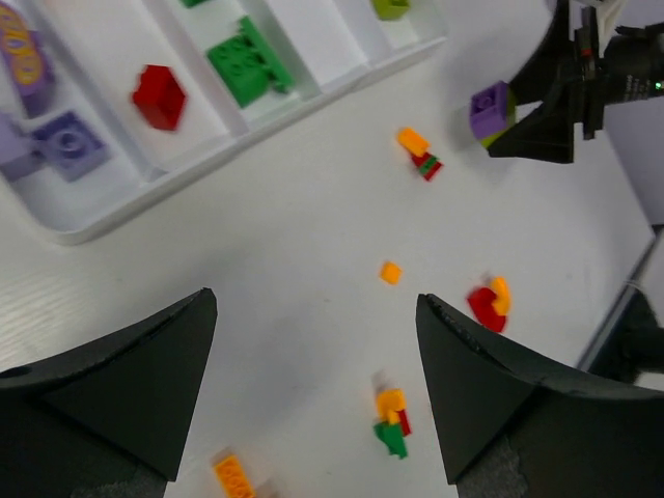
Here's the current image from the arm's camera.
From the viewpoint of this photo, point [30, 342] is 25 centimeters away.
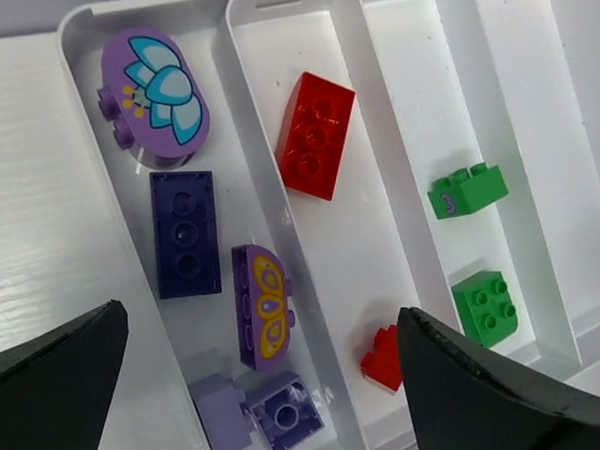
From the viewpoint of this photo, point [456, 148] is 33 centimeters away.
